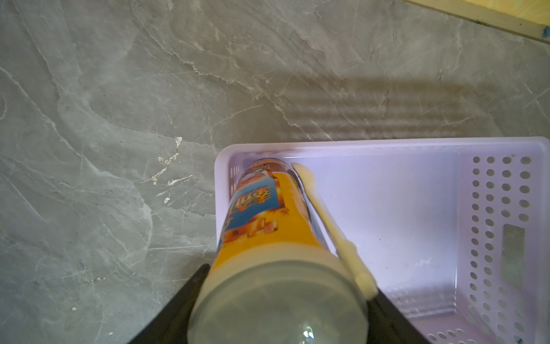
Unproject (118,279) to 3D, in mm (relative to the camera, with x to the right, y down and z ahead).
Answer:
(-190, 127, 230)

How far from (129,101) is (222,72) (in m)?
0.112

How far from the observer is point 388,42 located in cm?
25.7

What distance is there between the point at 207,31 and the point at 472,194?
397 mm

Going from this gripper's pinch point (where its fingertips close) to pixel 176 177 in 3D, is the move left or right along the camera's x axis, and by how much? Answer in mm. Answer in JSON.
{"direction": "left", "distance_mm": 121}

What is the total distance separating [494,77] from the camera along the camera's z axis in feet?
0.918

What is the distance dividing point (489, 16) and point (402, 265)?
36.9 cm

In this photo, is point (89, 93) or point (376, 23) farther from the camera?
point (376, 23)

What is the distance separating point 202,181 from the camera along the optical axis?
0.775 ft

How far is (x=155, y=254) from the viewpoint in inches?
9.21

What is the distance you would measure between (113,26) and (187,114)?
118 millimetres

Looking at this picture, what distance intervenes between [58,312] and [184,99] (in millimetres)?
276

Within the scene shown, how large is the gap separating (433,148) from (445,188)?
2.28 inches

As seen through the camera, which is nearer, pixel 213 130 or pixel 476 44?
pixel 213 130

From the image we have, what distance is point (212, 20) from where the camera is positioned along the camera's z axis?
0.748 ft

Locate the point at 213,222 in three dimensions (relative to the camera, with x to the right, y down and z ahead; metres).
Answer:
(-0.079, 0.066, 0.240)

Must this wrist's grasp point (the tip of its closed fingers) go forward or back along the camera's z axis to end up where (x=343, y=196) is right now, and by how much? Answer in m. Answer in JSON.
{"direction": "forward", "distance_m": 0.162}

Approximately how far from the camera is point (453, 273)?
0.285 m

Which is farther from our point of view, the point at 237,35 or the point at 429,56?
the point at 429,56

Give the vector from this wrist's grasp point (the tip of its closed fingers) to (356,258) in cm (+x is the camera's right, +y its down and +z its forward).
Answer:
(3.3, -1.5, -1.6)

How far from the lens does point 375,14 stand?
9.96 inches

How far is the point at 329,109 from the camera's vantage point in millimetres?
251

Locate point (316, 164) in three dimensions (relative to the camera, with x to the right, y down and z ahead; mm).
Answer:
(52, -3, 249)

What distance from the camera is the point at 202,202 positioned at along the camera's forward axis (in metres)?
0.238

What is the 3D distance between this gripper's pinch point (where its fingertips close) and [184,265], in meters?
0.195

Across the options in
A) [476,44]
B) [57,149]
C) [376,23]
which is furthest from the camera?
[476,44]

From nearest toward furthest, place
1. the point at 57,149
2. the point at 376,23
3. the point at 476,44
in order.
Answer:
the point at 57,149
the point at 376,23
the point at 476,44
